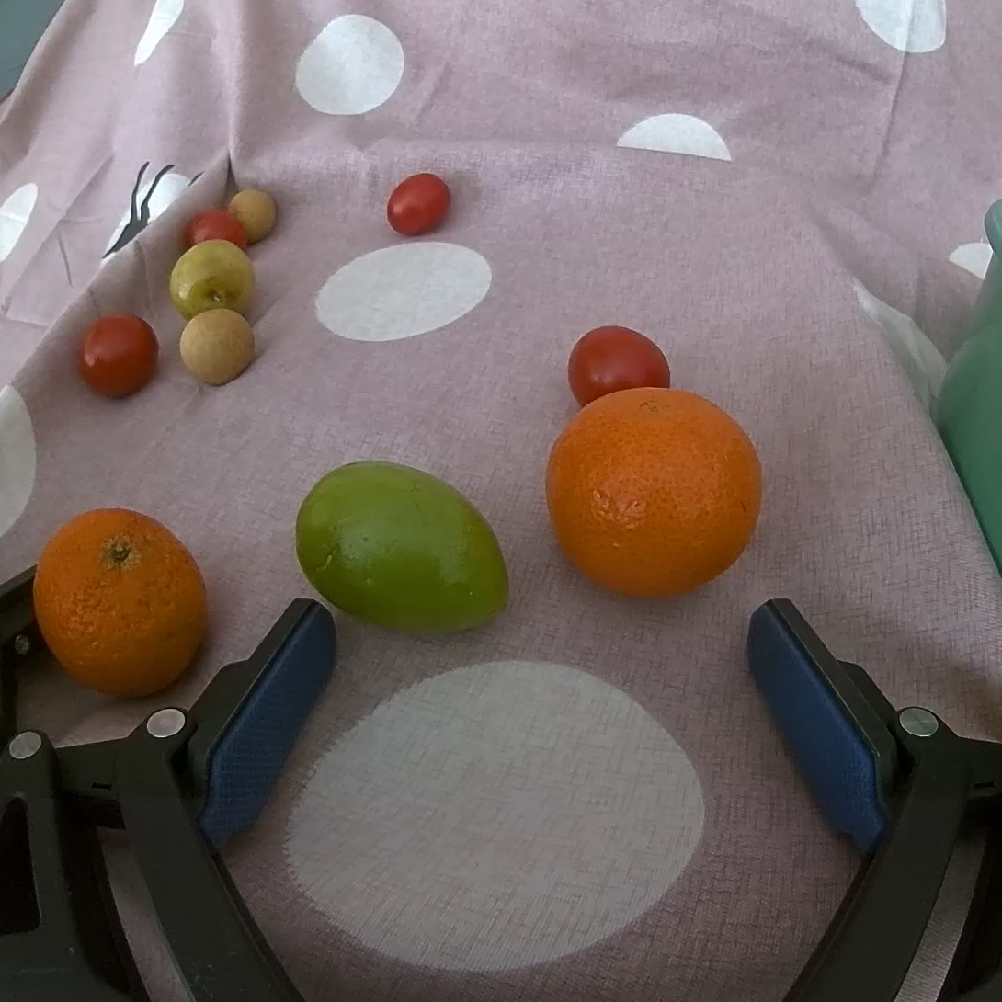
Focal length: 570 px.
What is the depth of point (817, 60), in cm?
23.2
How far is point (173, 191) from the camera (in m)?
0.24
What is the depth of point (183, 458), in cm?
15.0
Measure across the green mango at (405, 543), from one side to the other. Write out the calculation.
Real size: about 3.2 cm
Edges: (388, 627), (420, 471)
Apparent size = sqrt((420 - 388)^2 + (627 - 471)^2) = 159 px
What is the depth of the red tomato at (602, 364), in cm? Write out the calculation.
Real size: about 2.6 cm
Edges: (567, 372), (661, 351)
Apparent size = sqrt((661 - 567)^2 + (372 - 351)^2) = 96 px
Depth = focal length * real size / apparent size = 570 * 2.6 / 96 = 15.4 cm
